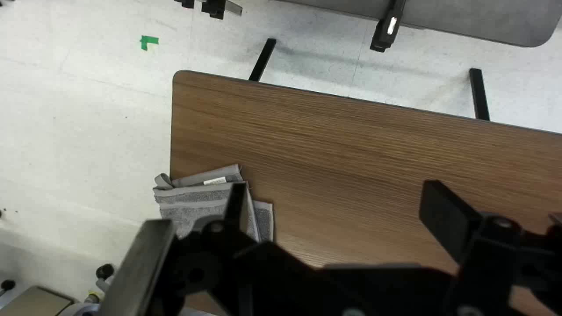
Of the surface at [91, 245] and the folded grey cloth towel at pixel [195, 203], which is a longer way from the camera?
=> The surface at [91, 245].
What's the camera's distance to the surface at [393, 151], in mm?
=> 435 mm from the camera.
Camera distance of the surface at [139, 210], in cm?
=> It's about 136.5 cm away.
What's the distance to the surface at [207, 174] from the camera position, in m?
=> The depth is 0.508 m.
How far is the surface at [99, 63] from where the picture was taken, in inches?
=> 47.3 in.
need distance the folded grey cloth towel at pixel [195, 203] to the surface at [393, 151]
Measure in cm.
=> It comes to 30.7 cm.
